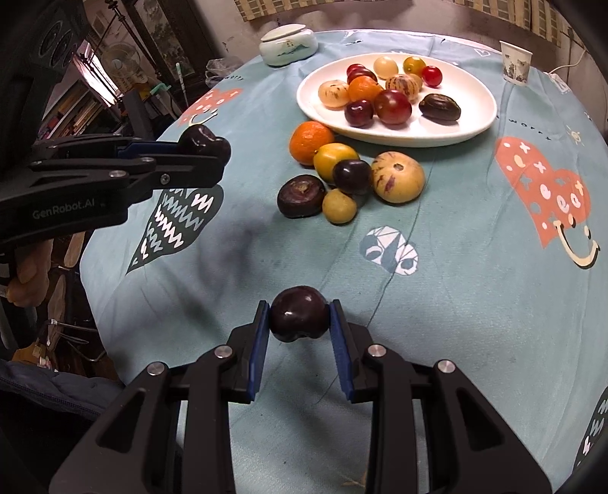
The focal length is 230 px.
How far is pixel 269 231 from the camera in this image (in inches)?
7.97

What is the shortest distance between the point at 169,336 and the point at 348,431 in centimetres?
17.2

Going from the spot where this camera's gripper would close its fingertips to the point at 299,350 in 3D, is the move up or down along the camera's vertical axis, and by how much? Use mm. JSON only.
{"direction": "down", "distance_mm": 34}

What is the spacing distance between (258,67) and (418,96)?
16.17 inches

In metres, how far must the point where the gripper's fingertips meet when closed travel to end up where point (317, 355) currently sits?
0.040

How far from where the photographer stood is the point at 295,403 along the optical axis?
0.133 meters

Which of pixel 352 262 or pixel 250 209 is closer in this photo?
pixel 352 262

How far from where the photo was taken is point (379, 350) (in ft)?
0.246

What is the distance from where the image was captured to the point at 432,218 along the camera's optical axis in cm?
16.4

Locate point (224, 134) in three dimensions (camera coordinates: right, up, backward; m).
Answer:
(-0.116, 0.172, -0.309)

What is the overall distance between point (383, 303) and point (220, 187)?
0.685 feet

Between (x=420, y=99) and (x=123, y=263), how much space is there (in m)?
0.448

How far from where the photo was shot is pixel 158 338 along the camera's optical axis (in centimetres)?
18.4

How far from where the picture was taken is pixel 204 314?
0.183 m

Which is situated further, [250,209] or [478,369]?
[250,209]

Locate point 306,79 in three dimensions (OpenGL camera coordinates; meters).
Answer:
(0.007, 0.233, -0.263)

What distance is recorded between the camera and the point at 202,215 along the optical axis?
0.781 feet

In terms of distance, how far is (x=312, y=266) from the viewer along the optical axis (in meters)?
0.177

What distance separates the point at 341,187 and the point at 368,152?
0.075 m

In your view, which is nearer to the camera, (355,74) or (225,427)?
(225,427)

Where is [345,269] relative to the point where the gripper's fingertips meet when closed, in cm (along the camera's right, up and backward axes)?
(3.1, 2.1, -4.0)

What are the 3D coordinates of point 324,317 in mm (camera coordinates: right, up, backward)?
(11, -34, -112)

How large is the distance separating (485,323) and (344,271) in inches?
4.48

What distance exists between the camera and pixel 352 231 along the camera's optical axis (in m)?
0.180

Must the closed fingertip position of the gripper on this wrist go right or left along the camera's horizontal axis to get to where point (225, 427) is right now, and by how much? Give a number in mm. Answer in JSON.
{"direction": "left", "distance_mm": 22}

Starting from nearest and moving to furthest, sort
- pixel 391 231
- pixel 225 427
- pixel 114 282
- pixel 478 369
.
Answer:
pixel 225 427 → pixel 478 369 → pixel 391 231 → pixel 114 282

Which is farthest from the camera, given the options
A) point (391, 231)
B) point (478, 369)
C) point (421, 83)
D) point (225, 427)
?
point (421, 83)
